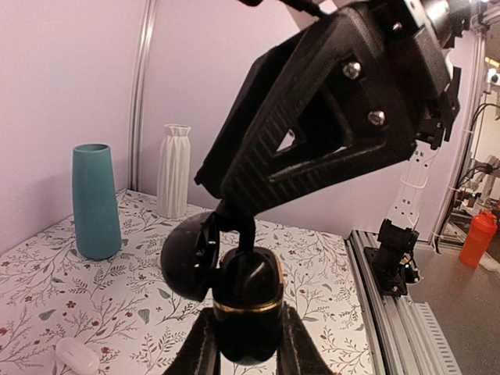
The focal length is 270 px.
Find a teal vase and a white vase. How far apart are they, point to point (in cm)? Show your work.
Teal vase: pixel (94, 197), depth: about 41.9 cm
White vase: pixel (173, 183), depth: about 65.5 cm
Difference in the image plane: about 8.6 cm
Depth difference = 65.5 - 41.9 = 23.6 cm
Total distance = sqrt(difference in the image plane^2 + depth difference^2) = sqrt(8.6^2 + 23.6^2) = 25.1 cm
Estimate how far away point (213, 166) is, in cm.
10.5
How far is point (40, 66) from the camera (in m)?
0.40
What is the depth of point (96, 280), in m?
0.40
